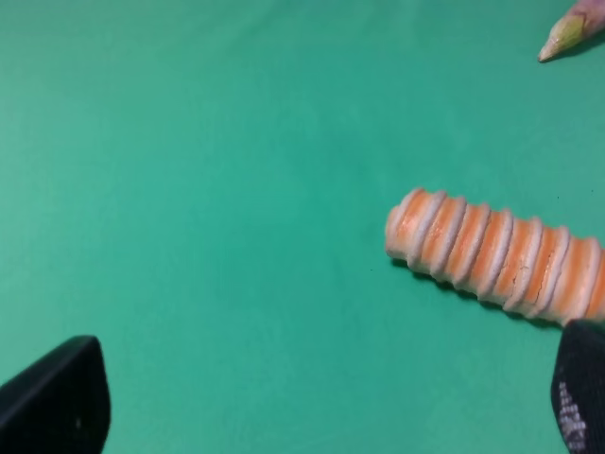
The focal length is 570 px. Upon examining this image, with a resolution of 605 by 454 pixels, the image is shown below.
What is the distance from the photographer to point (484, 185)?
1.403 ft

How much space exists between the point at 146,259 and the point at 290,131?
14.9 cm

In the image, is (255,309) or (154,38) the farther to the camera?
(154,38)

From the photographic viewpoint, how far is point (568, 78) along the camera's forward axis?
48.7cm

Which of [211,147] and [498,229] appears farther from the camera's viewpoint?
[211,147]

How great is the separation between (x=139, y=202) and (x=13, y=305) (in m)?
0.105

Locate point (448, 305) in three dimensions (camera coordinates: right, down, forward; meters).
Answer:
(0.092, 0.049, 0.377)

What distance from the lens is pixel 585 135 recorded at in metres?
0.455

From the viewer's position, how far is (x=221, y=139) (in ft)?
1.465

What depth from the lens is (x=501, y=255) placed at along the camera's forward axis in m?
0.351

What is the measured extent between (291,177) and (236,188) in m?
0.042

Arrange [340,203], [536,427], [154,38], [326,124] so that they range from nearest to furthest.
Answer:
[536,427] < [340,203] < [326,124] < [154,38]

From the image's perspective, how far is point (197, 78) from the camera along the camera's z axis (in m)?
0.480

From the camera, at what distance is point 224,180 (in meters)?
0.426

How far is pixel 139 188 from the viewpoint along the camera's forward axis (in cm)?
42.1

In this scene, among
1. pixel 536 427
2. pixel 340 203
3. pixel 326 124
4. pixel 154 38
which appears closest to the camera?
pixel 536 427

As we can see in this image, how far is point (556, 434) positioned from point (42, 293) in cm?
32.9

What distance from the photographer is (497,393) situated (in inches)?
13.72

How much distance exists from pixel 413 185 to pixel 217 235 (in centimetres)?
14.9

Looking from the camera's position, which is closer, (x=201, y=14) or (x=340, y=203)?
(x=340, y=203)

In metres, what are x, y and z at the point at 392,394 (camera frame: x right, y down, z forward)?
(0.051, 0.099, 0.347)

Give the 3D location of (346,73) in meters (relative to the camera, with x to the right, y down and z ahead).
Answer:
(0.033, -0.133, 0.486)
